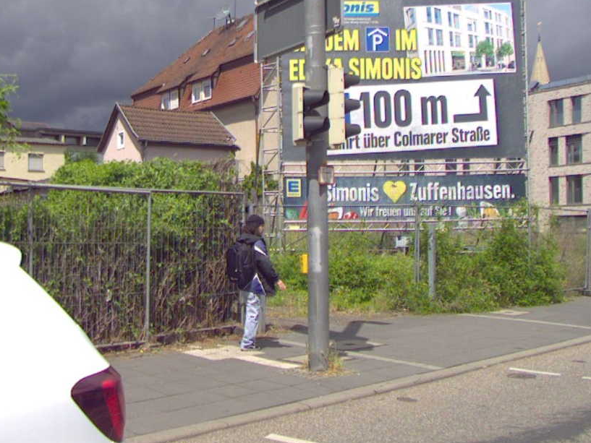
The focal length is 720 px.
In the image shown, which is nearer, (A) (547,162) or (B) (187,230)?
(B) (187,230)

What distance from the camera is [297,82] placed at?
7683 millimetres

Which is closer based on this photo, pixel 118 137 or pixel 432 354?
pixel 432 354

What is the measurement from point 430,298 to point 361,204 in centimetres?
440

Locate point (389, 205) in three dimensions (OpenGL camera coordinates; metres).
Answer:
(2.15, 0.37, -18.22)

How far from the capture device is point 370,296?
1471cm

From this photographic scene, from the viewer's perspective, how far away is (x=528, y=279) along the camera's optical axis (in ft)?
52.0

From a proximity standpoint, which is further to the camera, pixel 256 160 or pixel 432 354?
pixel 256 160

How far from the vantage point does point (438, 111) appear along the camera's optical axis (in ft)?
60.6

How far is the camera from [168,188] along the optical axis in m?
9.12

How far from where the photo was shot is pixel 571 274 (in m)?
18.0

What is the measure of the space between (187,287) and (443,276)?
6.66 m

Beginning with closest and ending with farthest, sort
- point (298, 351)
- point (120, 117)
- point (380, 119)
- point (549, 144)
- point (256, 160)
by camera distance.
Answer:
point (298, 351), point (380, 119), point (120, 117), point (256, 160), point (549, 144)

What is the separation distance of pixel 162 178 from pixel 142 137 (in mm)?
18048

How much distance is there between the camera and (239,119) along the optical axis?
3822 cm

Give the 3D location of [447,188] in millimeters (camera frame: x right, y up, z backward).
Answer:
(3517, 750, -18571)

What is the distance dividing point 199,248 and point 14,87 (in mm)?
3286

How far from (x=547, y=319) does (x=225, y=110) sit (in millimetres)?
28070

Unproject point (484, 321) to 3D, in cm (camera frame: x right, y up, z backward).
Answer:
(290, -155, -1241)

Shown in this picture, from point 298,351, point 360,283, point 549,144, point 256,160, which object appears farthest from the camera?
point 549,144

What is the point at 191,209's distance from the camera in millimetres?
9670

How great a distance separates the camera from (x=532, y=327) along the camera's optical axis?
12020 mm

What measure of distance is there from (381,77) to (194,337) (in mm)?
10349
